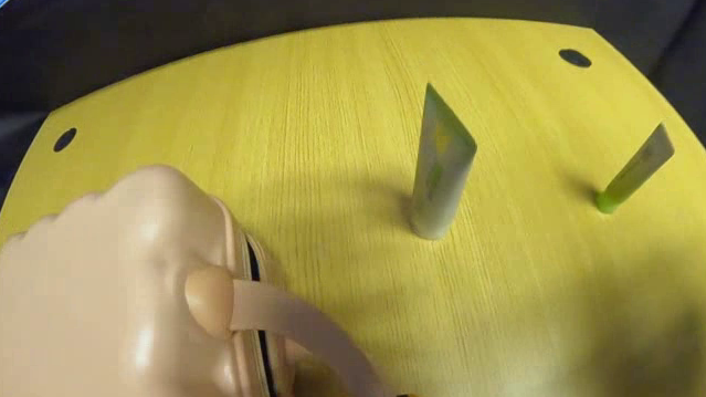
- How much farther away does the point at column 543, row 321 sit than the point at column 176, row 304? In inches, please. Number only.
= 5.4
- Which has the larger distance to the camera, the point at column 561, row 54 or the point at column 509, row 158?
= point at column 561, row 54
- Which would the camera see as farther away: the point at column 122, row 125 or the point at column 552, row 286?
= point at column 122, row 125
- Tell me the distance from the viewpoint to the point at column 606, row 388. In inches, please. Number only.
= 8.3
